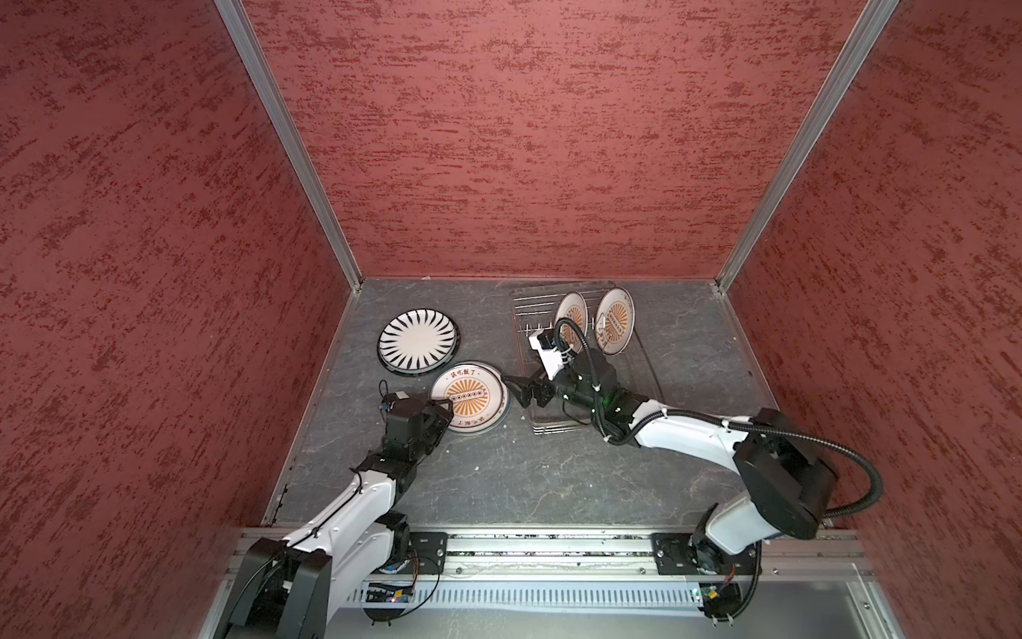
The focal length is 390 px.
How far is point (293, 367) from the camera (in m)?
0.942
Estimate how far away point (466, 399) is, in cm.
94.6
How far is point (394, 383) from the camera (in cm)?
100.6
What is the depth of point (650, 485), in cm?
84.5
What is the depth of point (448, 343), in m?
1.051
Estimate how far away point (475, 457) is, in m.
0.883
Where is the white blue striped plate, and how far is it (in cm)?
(415, 341), 106.1 cm
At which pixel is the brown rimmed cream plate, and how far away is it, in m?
(413, 349), 1.040 m
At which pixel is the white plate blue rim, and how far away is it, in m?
(615, 315), 1.037 m
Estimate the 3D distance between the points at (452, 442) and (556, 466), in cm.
24.6
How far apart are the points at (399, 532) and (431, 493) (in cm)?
16.5
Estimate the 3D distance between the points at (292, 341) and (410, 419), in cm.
47.2
